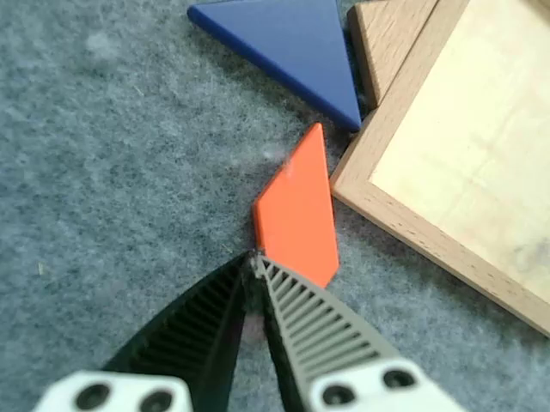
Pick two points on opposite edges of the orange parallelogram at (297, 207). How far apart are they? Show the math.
Real span ~ 2.6 cm
Edges: (253, 213), (332, 203)
Span in pixels = sqrt((332 - 253)**2 + (213 - 203)**2) = 80 px
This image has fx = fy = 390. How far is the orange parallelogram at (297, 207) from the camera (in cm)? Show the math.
Depth = focal length * real span / span in pixels = 390 * 2.6 / 80 = 12.7 cm
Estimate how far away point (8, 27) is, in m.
0.108
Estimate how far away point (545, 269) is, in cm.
15.2
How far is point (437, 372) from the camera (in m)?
0.145
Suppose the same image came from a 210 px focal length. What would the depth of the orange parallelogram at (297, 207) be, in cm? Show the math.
Depth = focal length * real span / span in pixels = 210 * 2.6 / 80 = 6.8 cm
